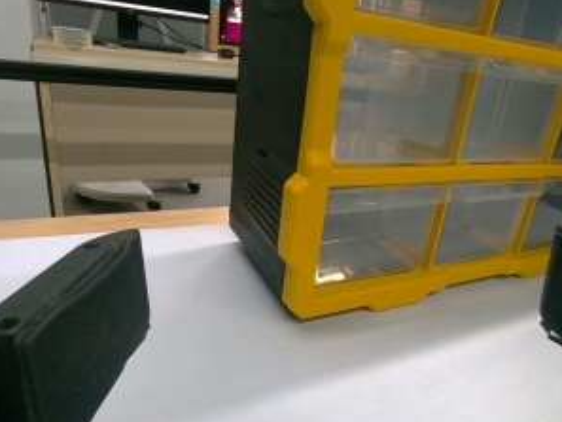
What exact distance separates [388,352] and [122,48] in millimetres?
1353

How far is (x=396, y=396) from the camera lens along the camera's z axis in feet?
0.81

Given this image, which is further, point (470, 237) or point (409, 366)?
point (470, 237)

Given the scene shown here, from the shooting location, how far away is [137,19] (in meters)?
1.61

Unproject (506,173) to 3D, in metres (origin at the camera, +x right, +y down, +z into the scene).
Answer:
(0.192, -0.032, 0.340)

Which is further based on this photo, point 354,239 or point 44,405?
point 354,239

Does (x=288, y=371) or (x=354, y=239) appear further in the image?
(x=354, y=239)

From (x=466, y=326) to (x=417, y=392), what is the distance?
0.318 ft

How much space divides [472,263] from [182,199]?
1.86 metres

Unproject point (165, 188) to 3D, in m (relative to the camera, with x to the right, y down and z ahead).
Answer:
(-0.615, -0.121, 2.237)

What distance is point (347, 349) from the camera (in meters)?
0.28

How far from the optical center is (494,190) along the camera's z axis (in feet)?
1.11

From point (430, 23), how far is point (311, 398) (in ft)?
0.82

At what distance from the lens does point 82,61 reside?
1169 mm

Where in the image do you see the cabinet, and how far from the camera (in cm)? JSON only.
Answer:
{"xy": [428, 152], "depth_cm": 30.3}

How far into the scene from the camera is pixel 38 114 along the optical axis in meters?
1.33

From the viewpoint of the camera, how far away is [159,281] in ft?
1.13

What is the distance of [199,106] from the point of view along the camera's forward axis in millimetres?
1519
